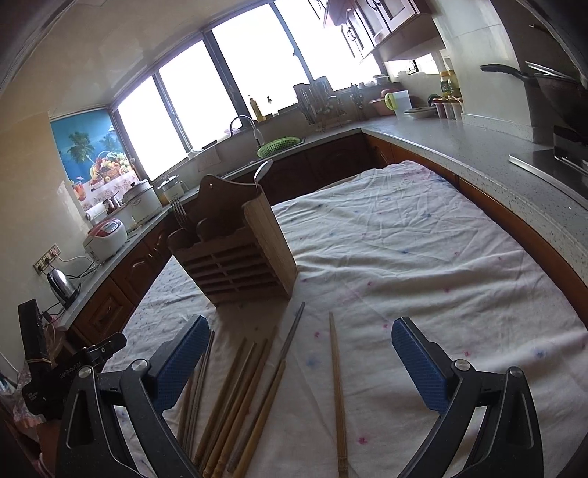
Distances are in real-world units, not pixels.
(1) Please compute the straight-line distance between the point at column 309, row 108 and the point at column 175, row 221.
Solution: 127.3 centimeters
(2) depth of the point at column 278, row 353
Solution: 23.4 centimeters
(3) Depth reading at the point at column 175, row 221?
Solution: 150.1 centimeters
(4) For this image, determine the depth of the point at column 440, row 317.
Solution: 18.8 centimeters
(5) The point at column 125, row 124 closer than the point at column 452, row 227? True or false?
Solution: false
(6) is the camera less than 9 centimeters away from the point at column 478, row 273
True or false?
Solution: false
